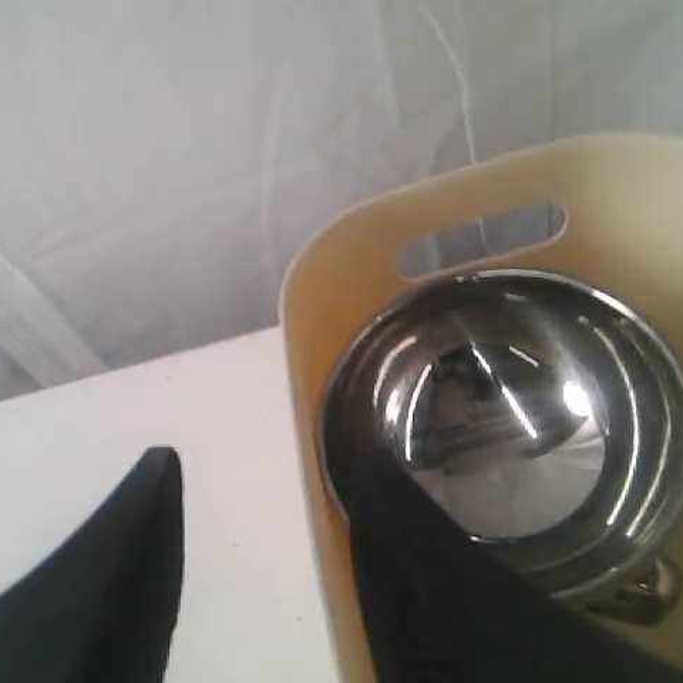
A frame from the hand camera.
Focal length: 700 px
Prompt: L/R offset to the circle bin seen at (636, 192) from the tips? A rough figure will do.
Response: Just about 6in to the right.

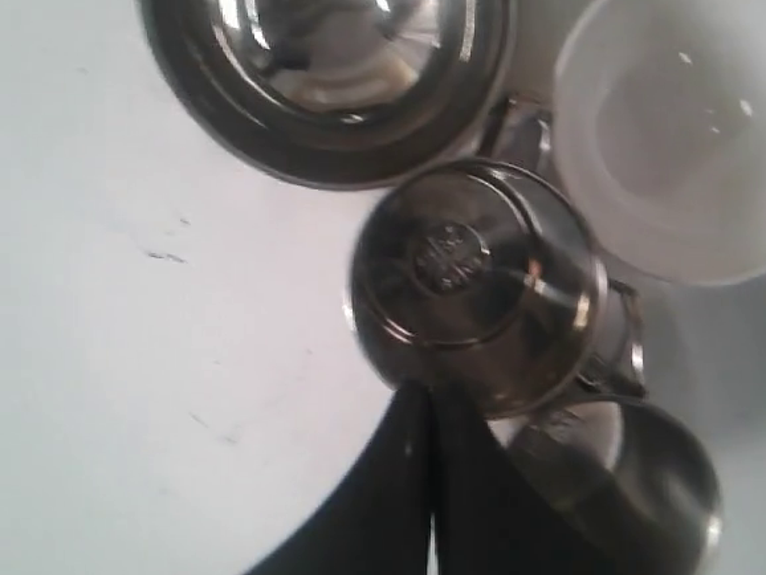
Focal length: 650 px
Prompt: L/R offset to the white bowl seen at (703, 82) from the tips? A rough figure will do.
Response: Just about 5in to the right.

